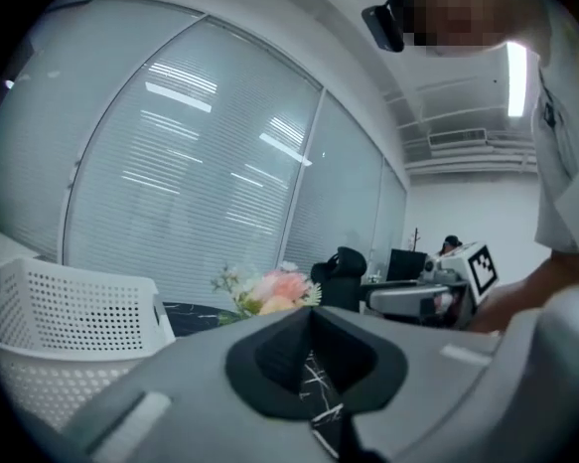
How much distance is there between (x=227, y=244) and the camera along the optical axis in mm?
719

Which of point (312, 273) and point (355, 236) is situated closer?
point (312, 273)

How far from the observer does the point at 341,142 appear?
1.115 meters

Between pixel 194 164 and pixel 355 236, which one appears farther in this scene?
pixel 355 236

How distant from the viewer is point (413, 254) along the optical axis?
135.9 centimetres

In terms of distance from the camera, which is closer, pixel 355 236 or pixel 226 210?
pixel 226 210

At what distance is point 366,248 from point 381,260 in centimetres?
47.8

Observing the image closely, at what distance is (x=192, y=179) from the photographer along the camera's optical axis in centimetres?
59.9

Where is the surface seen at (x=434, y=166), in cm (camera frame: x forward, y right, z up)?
(173.5, 238.5, 111.7)

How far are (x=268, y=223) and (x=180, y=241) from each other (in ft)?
1.478

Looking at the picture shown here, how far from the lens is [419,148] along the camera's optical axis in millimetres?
2000

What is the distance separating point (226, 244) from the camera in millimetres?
716

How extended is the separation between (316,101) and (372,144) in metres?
0.871

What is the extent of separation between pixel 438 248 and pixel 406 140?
2017 mm

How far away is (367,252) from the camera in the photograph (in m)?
1.473

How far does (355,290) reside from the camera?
0.860 m

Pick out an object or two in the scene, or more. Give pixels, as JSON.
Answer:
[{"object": "basket", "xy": [61, 319]}, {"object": "flowers", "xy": [270, 291]}]

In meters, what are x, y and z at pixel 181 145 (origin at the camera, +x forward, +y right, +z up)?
(0.550, -0.491, 0.384)
